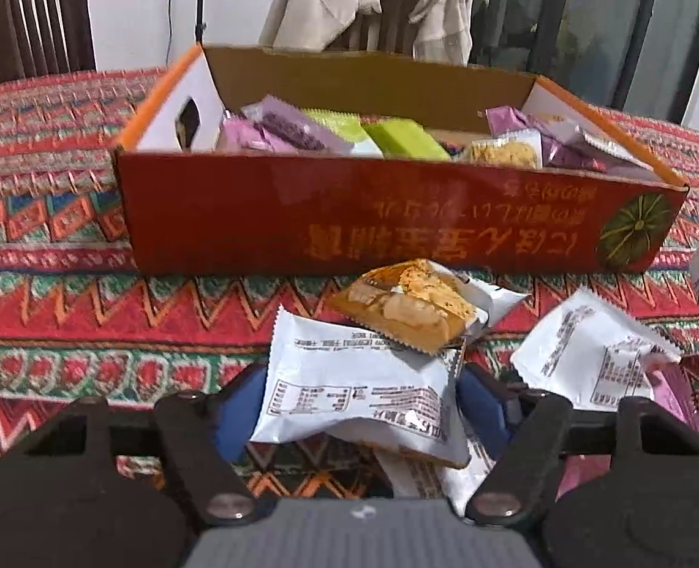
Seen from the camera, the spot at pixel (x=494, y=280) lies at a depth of 0.25 m.
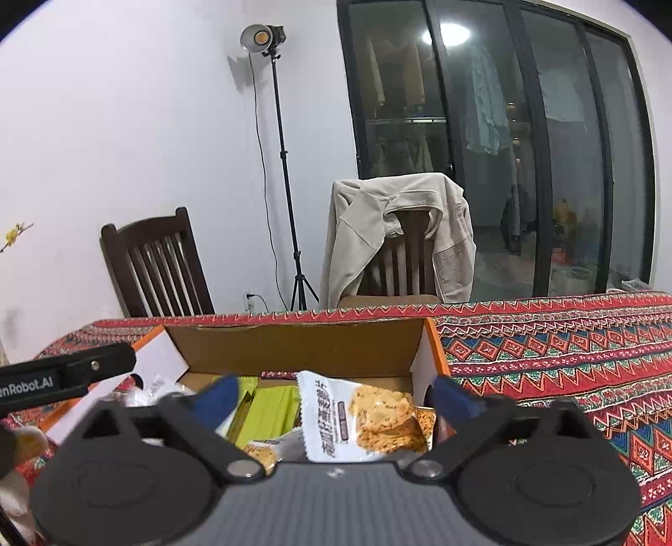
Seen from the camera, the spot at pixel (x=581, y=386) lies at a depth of 0.25 m.
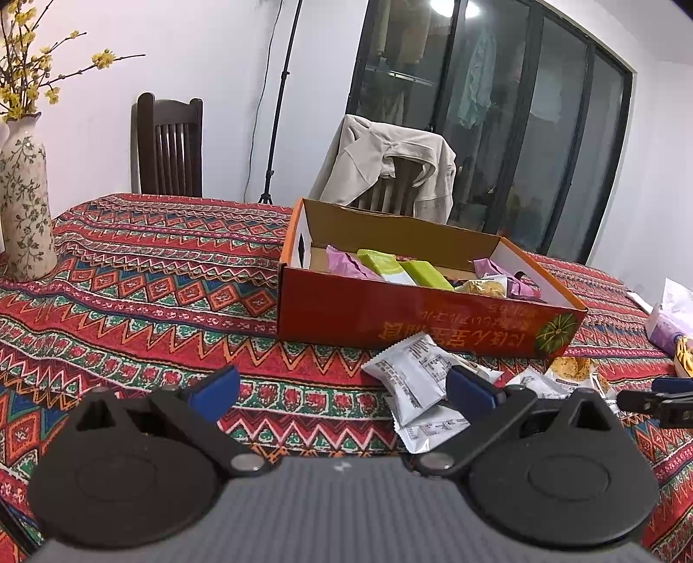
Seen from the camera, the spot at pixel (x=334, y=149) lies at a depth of 1.20 m.
